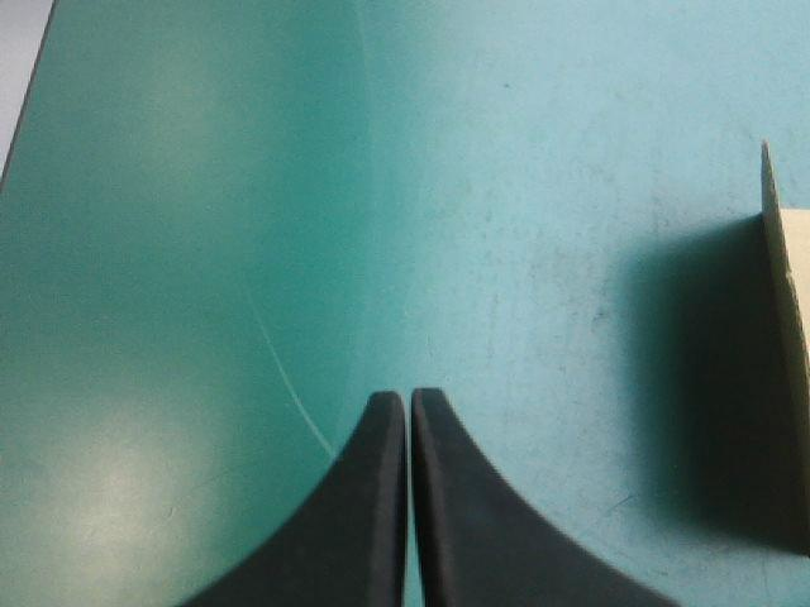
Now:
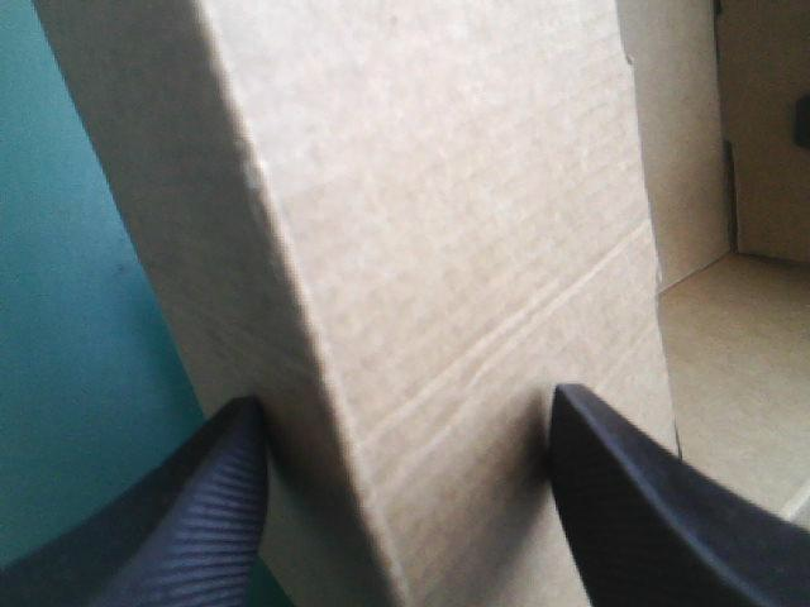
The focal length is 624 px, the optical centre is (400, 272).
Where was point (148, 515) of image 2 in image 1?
on the gripper
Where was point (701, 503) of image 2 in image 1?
on the gripper
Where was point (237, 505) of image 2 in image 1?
on the gripper
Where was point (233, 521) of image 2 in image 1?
on the gripper
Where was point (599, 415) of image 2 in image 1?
on the gripper
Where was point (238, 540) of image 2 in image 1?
on the gripper
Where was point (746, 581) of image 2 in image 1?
on the gripper
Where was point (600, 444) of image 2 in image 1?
on the gripper
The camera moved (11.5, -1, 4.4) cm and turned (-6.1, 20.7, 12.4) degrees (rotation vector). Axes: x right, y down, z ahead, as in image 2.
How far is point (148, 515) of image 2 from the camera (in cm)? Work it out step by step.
Same point in image 1: it moves with the camera, so can't triangulate
Estimated depth ≈ 7.8 cm
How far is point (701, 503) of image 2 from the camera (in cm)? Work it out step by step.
Same point in image 1: it moves with the camera, so can't triangulate
Estimated depth ≈ 7.7 cm
